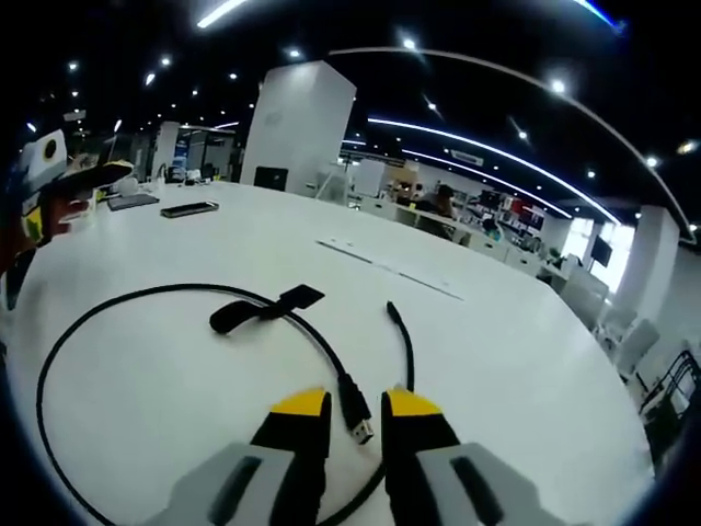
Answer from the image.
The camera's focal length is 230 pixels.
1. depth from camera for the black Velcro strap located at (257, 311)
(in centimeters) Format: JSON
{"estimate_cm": 18.7}
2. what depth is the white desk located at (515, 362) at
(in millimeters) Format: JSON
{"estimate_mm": 218}
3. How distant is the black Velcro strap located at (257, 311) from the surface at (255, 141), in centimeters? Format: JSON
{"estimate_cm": 336.7}
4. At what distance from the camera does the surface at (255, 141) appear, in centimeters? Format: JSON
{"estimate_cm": 261.4}
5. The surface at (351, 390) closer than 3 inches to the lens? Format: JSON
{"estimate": false}
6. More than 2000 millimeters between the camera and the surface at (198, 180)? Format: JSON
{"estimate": false}
